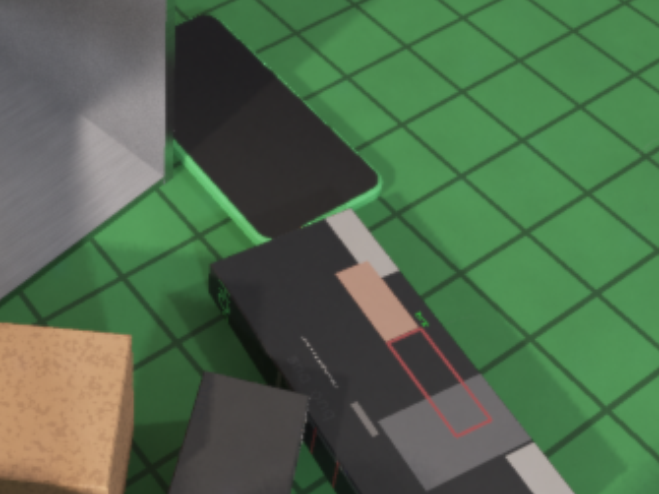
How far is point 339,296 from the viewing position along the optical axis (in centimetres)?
52.9

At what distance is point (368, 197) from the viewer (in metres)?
0.59

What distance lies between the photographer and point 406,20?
0.69m

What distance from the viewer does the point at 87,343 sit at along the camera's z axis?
0.45 metres

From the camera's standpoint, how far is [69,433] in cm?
42.1

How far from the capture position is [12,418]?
0.42 meters

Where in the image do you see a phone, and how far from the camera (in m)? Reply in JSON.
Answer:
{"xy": [258, 138], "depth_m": 0.603}

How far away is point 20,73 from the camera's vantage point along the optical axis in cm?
61.7
